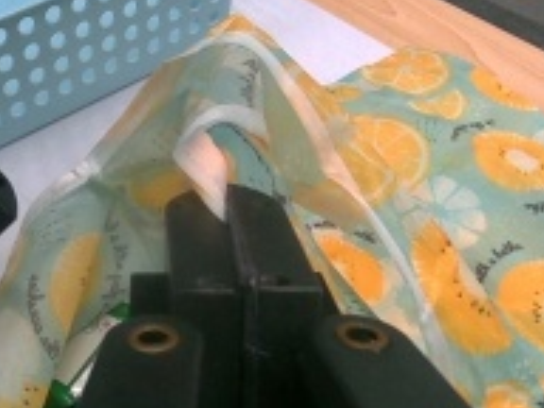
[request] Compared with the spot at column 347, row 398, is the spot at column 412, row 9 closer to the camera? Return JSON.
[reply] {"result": false}
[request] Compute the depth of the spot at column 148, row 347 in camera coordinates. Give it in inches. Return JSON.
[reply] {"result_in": 2.7}
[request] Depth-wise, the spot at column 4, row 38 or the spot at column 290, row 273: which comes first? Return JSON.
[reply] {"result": "spot at column 290, row 273"}
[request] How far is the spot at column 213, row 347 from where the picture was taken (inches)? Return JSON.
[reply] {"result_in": 3.2}
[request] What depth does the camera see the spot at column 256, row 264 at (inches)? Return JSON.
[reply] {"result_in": 3.3}
